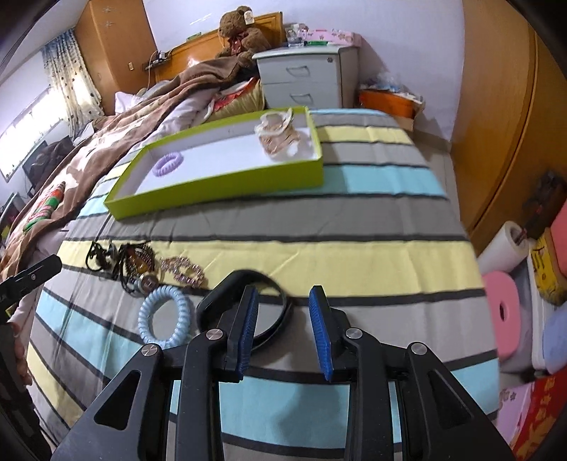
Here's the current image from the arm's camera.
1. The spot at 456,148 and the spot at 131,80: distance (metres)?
2.64 metres
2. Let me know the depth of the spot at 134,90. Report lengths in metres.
1.37 metres
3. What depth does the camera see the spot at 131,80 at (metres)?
1.28 metres
